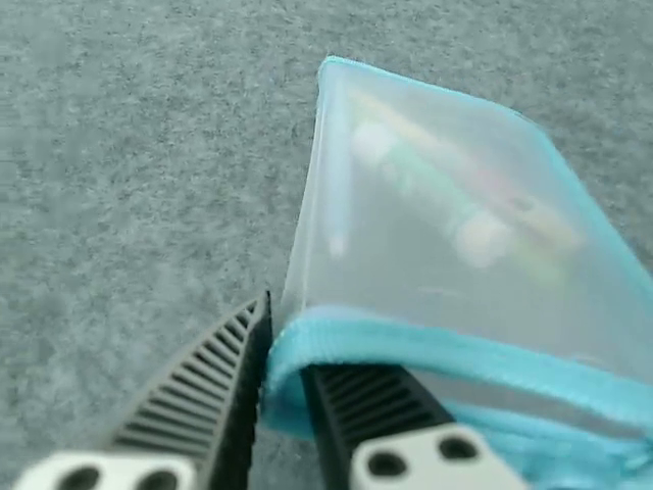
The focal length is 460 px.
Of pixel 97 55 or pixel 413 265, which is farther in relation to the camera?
pixel 97 55

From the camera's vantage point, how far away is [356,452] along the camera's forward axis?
0.068 m

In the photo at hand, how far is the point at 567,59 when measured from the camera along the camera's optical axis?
27.5 cm

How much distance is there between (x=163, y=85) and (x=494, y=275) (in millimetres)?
190

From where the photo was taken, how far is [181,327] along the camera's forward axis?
7.52 inches

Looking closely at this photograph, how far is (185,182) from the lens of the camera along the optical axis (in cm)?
21.8

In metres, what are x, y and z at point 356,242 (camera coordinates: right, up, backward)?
(0.012, 0.002, -0.170)

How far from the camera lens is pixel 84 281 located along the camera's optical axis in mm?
195

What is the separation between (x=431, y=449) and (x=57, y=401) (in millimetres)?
166

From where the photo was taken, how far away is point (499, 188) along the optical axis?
19.2cm

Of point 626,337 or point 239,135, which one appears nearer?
point 626,337

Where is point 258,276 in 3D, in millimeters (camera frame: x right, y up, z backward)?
(-29, -12, -200)

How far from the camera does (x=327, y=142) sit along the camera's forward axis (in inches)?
7.63

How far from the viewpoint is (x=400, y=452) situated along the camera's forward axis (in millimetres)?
64

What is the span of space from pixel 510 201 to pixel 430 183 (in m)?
0.034

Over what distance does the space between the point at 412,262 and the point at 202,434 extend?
114mm

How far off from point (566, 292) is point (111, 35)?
0.860ft

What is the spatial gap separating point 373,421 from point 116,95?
0.745 ft

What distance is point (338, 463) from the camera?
0.227 feet

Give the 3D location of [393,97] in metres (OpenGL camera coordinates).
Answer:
(0.031, 0.068, -0.208)
